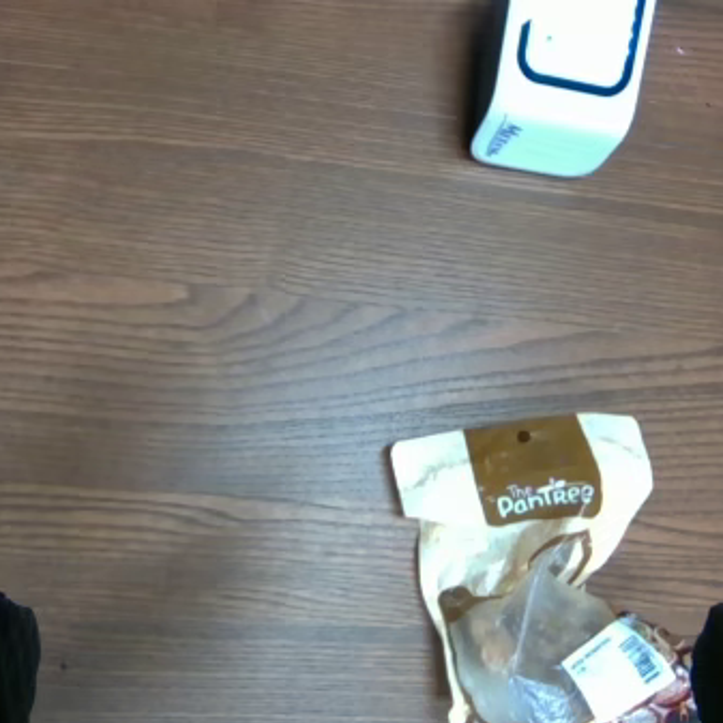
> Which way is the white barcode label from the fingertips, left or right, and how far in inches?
right by 5.5
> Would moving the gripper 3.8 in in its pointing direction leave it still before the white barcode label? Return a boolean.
True
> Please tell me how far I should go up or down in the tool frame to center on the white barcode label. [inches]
down by 8.8
